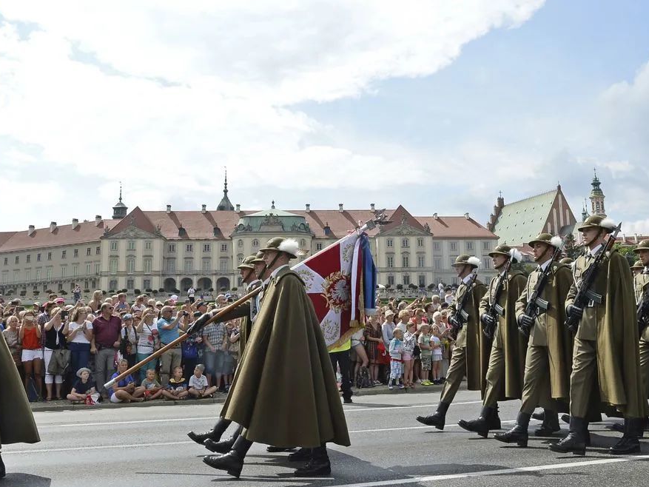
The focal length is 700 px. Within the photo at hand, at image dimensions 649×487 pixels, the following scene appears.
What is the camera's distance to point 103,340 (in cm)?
1505

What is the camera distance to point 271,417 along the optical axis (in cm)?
632

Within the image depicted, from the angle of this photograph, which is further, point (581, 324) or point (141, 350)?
point (141, 350)

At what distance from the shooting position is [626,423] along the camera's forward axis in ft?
24.6

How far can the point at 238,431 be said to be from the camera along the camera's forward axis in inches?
271

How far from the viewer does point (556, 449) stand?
296 inches

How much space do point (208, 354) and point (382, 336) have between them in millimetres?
4451

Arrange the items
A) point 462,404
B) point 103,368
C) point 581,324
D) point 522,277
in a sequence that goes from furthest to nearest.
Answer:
point 103,368
point 462,404
point 522,277
point 581,324

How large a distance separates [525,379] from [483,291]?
1929 millimetres

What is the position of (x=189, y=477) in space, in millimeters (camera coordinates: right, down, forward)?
(-1247, 2158, 6445)

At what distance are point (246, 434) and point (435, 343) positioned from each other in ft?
38.3

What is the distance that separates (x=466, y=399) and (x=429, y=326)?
15.3ft

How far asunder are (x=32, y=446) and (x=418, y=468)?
4851 millimetres

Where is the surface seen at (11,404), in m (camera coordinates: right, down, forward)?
(-3.02, 1.55, 6.75)

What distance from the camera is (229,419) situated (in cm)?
637

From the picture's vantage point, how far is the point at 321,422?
21.1 feet

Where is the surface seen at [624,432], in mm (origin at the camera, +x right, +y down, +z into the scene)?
(3199, 2015, 7455)

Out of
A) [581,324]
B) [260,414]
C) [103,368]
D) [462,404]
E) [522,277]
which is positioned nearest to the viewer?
[260,414]

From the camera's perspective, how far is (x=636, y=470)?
653cm

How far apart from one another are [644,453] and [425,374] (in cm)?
1008

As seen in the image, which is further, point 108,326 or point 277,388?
point 108,326

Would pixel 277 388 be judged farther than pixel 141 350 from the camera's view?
No

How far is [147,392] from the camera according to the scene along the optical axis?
14.6 m
